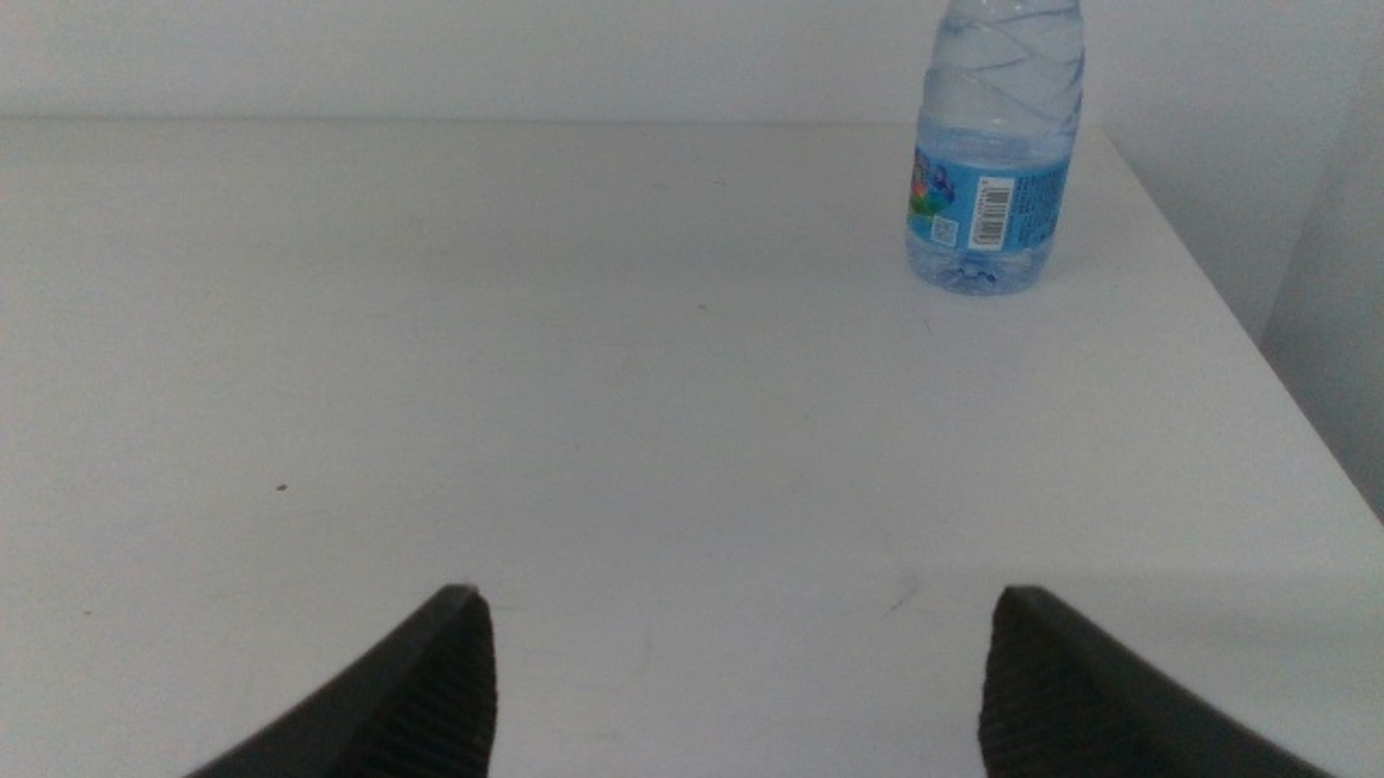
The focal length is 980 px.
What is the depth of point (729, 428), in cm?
36.8
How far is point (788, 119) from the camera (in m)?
0.622
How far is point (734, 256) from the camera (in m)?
0.479
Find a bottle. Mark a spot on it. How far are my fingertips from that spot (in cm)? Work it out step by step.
Where the fingertips would meet: at (745, 648), depth ≈ 11.9 cm
Bottle: at (1002, 87), depth ≈ 38.9 cm
Ahead = object depth - fingertip depth = 38.9 - 11.9 = 27.0 cm
Right of the fingertips ≈ 11.6 cm
Down from the fingertips ≈ -15.0 cm
Distance = √(ahead² + right² + down²) = √(27.0² + 11.6² + (-15.0)²) = 33.0 cm
